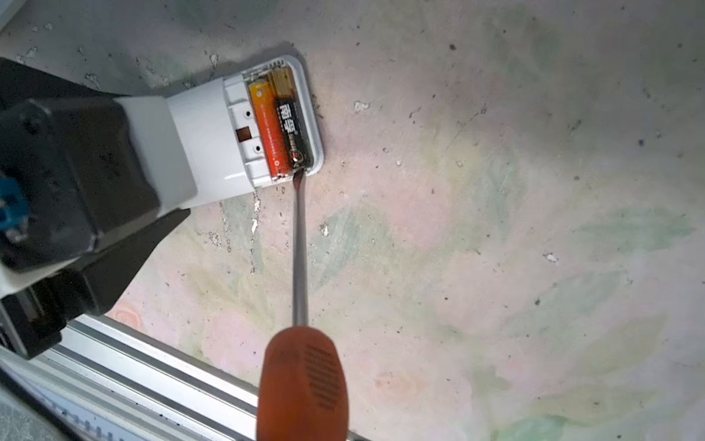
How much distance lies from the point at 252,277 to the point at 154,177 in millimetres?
140

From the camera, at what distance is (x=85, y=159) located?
3.04 inches

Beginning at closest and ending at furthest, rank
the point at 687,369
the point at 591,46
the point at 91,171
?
the point at 91,171 < the point at 591,46 < the point at 687,369

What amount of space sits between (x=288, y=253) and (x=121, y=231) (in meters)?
0.14

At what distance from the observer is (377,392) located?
0.805 feet

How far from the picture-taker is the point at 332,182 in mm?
207

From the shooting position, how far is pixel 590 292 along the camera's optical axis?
0.21 m

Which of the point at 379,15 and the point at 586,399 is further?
the point at 586,399

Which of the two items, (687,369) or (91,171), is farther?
(687,369)

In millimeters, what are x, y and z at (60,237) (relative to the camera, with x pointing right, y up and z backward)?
(-65, -4, -78)

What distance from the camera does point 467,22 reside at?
0.18m

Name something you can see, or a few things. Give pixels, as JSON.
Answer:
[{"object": "screwdriver", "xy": [300, 403]}]

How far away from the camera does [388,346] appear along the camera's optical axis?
234mm

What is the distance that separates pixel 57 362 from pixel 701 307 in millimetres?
406

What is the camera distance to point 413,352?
0.23 m

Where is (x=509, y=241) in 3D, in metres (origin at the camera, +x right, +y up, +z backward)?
(0.074, -0.010, -0.206)

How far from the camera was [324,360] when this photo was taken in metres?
0.09

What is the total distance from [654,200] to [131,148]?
210 mm
